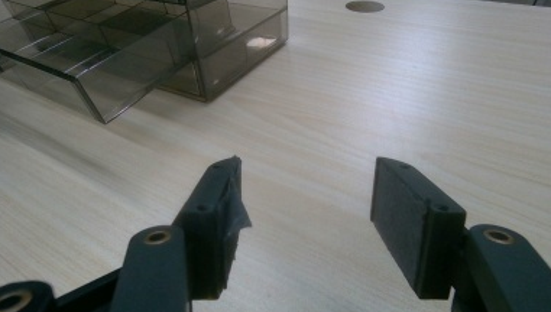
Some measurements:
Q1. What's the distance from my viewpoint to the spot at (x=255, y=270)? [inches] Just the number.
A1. 5.8

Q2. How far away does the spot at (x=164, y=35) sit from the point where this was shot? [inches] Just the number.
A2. 8.0

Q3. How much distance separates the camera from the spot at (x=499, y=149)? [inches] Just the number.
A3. 7.8

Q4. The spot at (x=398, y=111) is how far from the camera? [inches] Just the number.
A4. 9.1

